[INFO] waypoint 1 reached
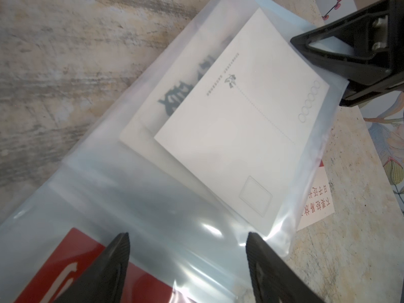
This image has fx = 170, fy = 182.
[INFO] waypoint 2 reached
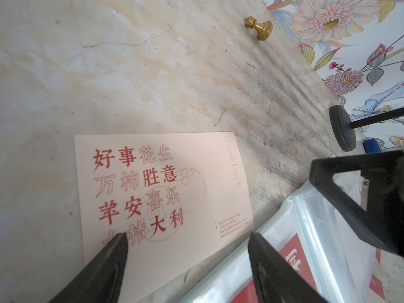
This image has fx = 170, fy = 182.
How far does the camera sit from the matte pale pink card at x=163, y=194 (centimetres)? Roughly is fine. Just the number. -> 12
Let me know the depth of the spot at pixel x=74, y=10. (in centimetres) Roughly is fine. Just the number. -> 10
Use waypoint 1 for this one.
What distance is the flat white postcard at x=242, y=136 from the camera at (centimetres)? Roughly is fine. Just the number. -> 13
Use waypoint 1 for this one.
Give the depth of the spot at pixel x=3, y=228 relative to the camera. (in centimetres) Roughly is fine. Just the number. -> 7
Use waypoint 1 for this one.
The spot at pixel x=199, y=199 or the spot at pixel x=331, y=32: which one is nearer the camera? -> spot at pixel x=199, y=199
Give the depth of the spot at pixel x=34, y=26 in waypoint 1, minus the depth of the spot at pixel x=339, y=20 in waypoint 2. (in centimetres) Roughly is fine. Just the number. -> -24
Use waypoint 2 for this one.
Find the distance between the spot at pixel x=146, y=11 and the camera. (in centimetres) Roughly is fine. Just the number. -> 14
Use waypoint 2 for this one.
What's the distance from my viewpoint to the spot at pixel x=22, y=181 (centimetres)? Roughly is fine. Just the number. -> 7
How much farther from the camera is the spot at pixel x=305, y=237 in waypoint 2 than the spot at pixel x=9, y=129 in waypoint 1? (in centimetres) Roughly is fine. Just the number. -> 13
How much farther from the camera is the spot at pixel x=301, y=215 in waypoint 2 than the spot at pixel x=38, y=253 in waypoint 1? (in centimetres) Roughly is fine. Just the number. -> 13
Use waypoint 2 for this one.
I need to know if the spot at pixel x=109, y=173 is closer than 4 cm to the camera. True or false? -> False
